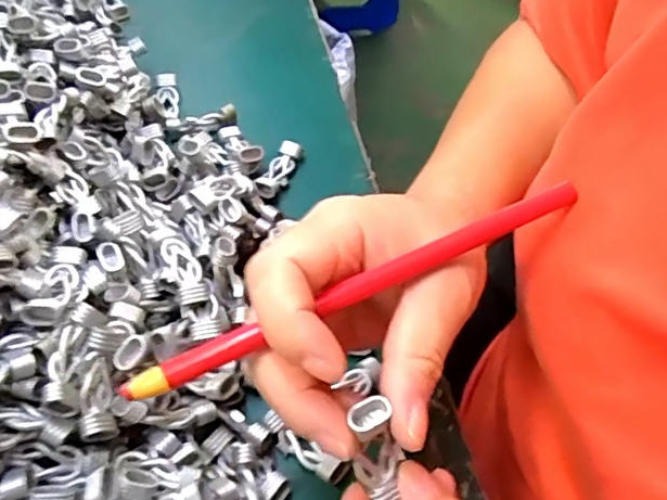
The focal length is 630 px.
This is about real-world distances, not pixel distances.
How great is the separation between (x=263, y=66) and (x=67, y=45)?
0.482 ft

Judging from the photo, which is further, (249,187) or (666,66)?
(249,187)

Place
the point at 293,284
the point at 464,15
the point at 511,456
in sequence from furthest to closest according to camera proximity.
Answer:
the point at 464,15
the point at 511,456
the point at 293,284

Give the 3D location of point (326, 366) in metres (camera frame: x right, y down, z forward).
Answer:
(-0.002, 0.035, 0.191)

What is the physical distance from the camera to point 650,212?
0.20 metres

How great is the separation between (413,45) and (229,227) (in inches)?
53.27

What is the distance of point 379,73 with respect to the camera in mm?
1538

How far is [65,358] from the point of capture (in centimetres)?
26.3

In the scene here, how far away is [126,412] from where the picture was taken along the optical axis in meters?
0.26

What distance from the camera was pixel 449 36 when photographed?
1592mm

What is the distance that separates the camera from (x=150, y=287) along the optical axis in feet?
1.01

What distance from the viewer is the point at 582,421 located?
22.6 cm

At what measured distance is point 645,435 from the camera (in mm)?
203

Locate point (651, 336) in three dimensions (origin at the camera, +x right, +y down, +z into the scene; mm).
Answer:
(105, 28, 206)

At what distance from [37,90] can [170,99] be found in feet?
0.36

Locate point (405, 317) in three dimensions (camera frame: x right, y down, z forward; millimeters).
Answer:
(25, 23, 219)

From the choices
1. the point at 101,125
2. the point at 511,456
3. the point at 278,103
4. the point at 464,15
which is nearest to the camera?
the point at 511,456

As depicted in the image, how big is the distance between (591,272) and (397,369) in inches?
3.18

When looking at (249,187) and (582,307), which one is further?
(249,187)

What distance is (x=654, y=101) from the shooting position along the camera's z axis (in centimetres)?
19.8

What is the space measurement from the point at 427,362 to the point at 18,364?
0.16m

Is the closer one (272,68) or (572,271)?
(572,271)

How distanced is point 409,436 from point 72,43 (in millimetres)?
290
